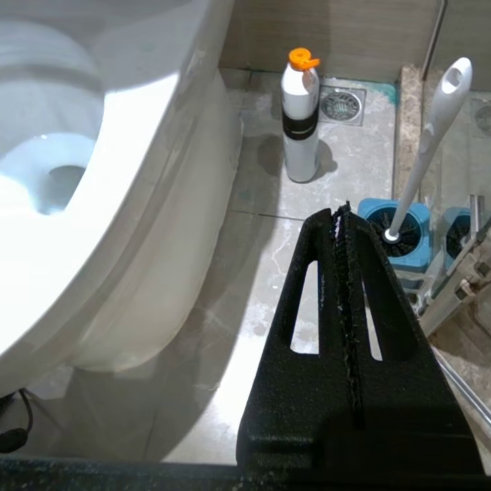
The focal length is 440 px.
The picture puts the cleaner bottle at a depth of 61.8 centimetres.
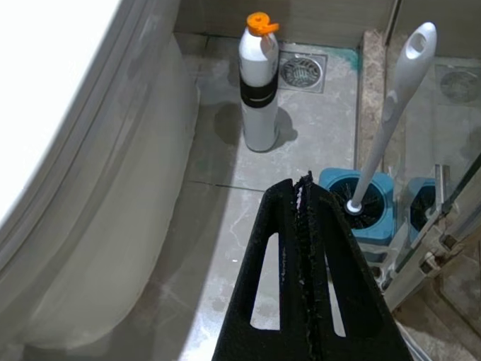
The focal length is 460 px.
The picture puts the cleaner bottle at a depth of 61.3 centimetres.
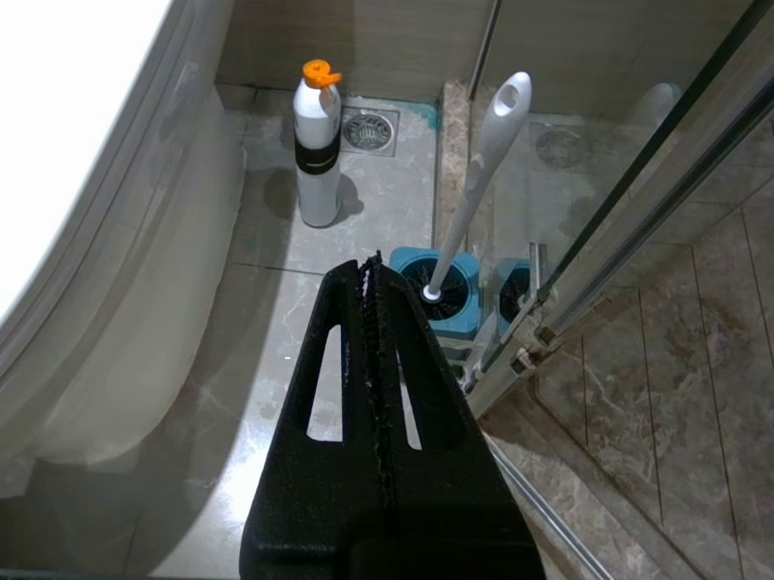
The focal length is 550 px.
The picture puts the cleaner bottle at (x=315, y=94) at a depth of 61.3 centimetres.
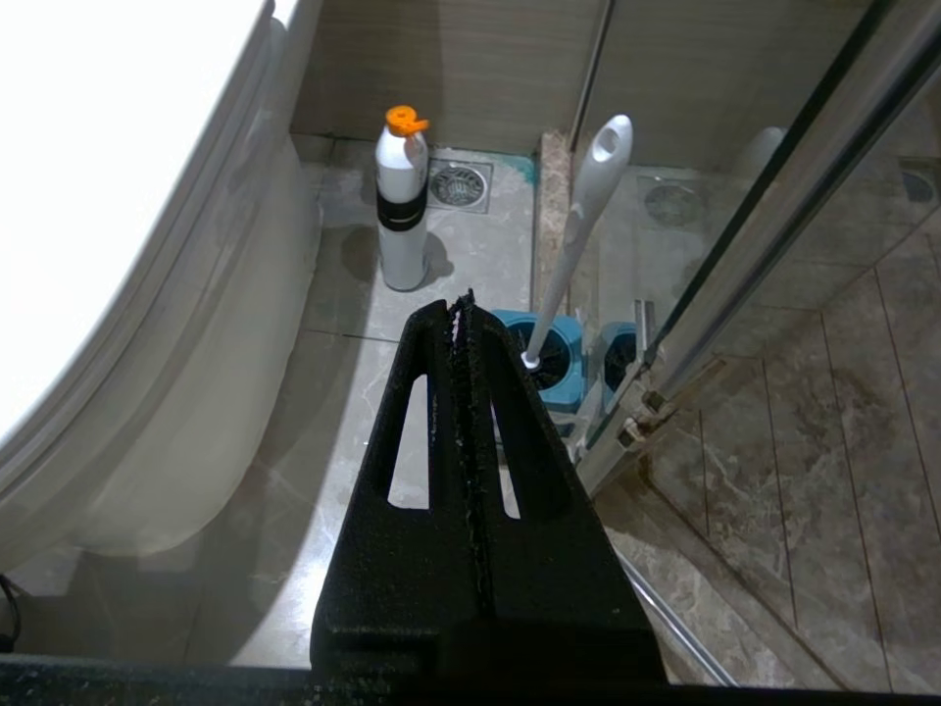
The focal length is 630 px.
The picture puts the toilet bowl at a depth of 37.1 centimetres.
